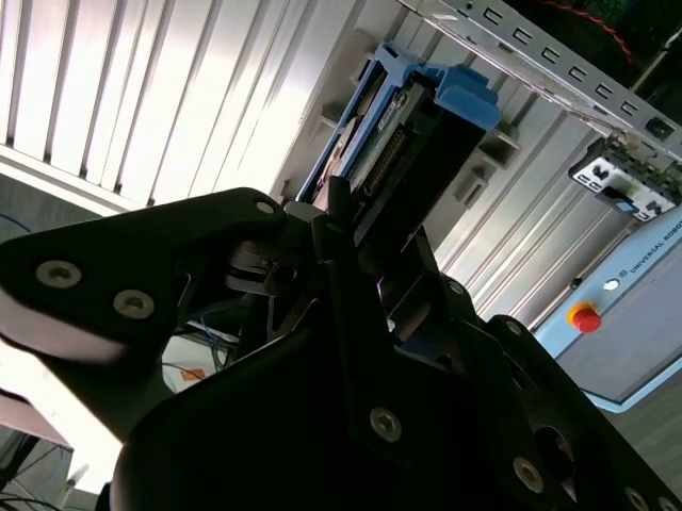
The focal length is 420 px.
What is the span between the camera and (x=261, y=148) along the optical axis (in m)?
0.46

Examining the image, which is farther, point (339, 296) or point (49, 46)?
point (49, 46)

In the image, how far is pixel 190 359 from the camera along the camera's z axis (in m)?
1.55

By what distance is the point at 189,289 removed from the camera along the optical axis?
9.5 cm

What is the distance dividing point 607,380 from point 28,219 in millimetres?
1696

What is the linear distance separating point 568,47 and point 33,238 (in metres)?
0.31

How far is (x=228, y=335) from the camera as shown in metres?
1.42

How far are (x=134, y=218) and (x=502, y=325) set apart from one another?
0.325ft

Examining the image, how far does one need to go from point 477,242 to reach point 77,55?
0.48m

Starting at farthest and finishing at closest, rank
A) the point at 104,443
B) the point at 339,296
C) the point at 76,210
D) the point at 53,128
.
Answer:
the point at 76,210
the point at 53,128
the point at 339,296
the point at 104,443

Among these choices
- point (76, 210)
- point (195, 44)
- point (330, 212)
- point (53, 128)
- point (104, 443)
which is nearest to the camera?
point (104, 443)

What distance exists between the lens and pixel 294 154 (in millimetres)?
456

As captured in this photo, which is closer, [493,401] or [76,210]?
[493,401]

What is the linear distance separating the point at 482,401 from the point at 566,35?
272 mm

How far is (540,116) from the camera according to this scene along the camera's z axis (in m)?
0.44

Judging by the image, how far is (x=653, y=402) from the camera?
1891mm

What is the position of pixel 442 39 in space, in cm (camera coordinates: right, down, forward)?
(9.9, -20.6, 40.3)

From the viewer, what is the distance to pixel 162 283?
0.249 feet

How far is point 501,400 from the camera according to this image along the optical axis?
0.271ft

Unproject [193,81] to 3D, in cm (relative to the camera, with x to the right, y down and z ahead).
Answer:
(-14.9, -17.5, 42.5)

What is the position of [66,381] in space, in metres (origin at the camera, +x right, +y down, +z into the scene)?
(-0.043, 0.020, 0.065)

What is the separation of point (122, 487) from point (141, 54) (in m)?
0.46

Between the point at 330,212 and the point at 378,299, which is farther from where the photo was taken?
the point at 330,212
